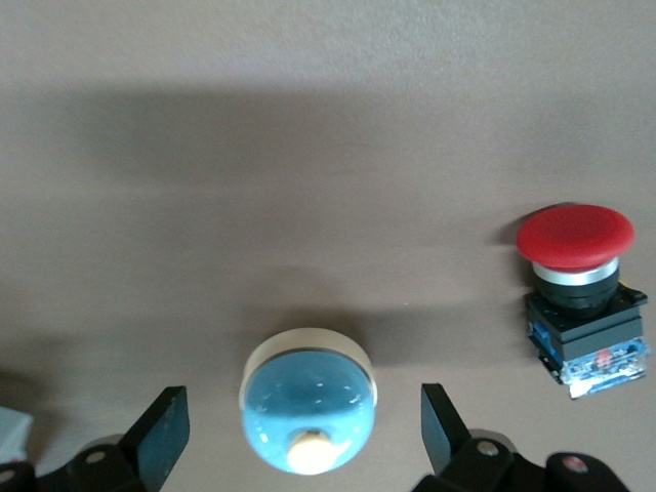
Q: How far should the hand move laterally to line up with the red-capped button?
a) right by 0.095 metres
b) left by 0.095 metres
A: a) right by 0.095 metres
